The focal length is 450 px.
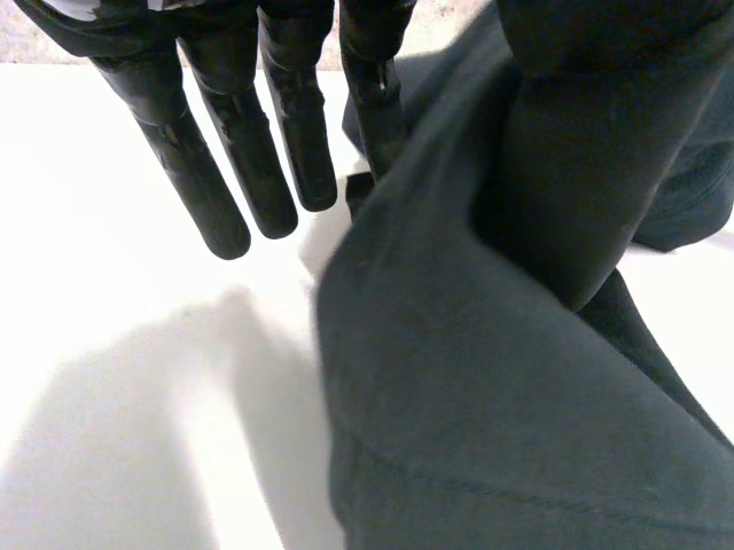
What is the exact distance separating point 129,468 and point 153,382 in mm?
30

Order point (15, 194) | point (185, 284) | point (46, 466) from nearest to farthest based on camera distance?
point (46, 466)
point (185, 284)
point (15, 194)

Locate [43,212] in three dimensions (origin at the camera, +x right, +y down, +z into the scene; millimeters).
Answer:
(-170, -35, 234)

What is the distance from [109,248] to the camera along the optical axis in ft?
0.697

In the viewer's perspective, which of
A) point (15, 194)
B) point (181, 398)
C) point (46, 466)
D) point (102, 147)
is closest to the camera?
point (46, 466)

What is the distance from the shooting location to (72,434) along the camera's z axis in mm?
134

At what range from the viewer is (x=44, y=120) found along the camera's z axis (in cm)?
36.2

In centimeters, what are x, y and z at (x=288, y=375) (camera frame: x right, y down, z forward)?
(-2.9, 3.5, 16.5)

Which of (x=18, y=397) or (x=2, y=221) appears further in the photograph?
(x=2, y=221)

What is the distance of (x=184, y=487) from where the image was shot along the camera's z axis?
0.128m

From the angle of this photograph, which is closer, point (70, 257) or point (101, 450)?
point (101, 450)

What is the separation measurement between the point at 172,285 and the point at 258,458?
9.3cm

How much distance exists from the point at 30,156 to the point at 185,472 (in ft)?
0.906

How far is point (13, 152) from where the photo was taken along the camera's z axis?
0.986 ft

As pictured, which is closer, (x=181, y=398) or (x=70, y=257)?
(x=181, y=398)

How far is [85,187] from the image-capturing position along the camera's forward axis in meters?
0.265

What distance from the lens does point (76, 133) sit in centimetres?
34.3

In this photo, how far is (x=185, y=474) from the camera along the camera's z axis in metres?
0.131

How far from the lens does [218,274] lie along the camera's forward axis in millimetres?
208

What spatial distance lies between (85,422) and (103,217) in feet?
0.450

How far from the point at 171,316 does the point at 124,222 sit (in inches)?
3.40

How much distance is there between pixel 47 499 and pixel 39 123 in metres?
0.346

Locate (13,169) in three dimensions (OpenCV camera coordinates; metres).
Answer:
(-0.220, -0.068, 0.277)
